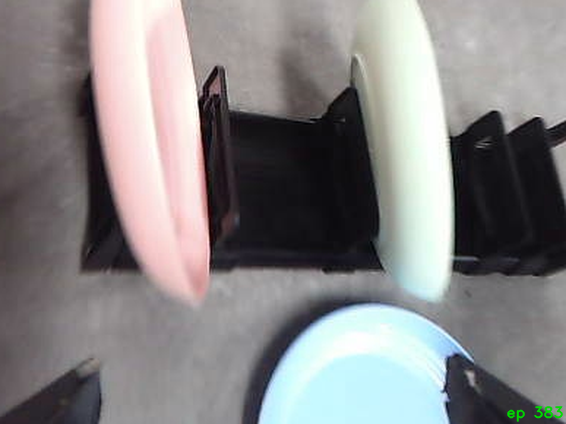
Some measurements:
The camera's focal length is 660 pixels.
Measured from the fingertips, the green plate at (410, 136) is 23.1 cm away.
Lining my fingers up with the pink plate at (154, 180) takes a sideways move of 5.0 cm to the left.
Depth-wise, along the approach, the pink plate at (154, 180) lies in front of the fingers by 15.3 cm.
